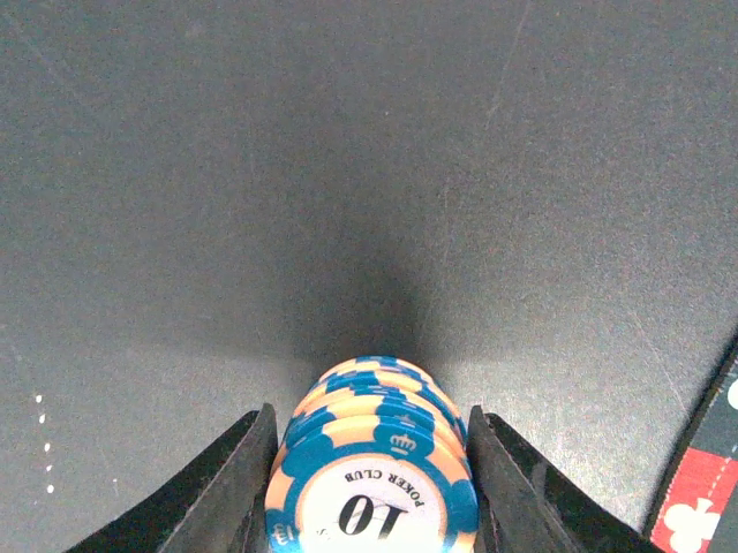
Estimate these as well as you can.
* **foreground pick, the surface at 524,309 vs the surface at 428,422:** surface at 428,422
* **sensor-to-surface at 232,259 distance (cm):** 10.9
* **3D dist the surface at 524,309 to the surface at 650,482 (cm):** 6.0
